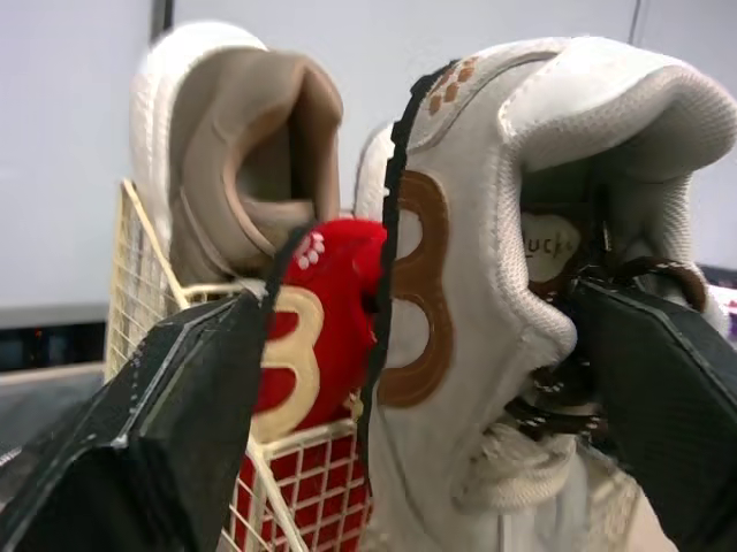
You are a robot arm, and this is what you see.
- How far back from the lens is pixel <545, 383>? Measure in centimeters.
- 8.7 centimeters.
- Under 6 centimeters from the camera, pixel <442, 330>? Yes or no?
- No.
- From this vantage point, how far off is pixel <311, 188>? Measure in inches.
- 9.2 inches.
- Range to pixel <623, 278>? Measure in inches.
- 3.6 inches.
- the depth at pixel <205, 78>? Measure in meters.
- 0.207 meters.
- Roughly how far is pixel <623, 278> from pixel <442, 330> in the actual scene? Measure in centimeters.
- 3.8 centimeters.
